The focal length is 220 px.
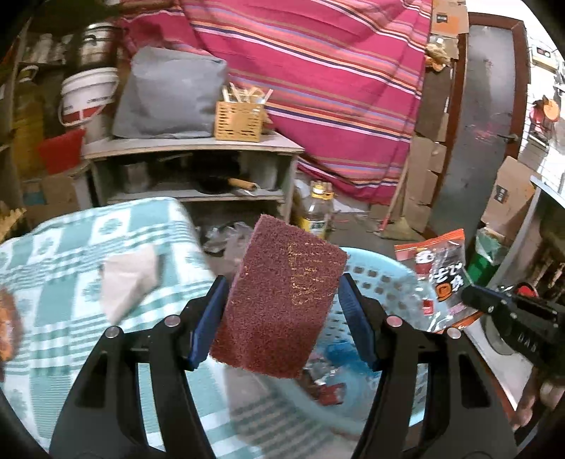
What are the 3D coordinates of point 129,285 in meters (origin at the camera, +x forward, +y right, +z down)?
(0.189, -0.167, 0.066)

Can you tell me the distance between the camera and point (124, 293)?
0.596 feet

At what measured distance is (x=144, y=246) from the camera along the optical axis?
27.8 cm

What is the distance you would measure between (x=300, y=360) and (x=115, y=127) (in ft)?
3.38

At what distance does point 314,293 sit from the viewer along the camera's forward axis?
0.11 meters

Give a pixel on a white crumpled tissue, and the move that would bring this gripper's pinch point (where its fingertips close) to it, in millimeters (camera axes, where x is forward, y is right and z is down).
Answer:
(127, 278), offset (62, -173, 26)

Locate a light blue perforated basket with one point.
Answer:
(381, 282)

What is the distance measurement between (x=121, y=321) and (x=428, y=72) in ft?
6.51

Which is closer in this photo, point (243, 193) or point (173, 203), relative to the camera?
point (173, 203)

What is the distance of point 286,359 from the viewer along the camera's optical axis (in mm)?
104

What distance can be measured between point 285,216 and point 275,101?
1.819 ft

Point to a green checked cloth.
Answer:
(71, 268)

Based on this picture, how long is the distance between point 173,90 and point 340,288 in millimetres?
780

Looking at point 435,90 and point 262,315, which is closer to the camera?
point 262,315

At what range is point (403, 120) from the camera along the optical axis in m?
1.15

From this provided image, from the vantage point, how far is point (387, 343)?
0.208ft

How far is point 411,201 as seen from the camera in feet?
4.71

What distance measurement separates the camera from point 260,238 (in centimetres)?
11.7

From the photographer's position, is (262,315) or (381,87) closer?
(262,315)

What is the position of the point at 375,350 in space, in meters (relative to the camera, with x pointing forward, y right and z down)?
(0.061, 0.032, 0.043)
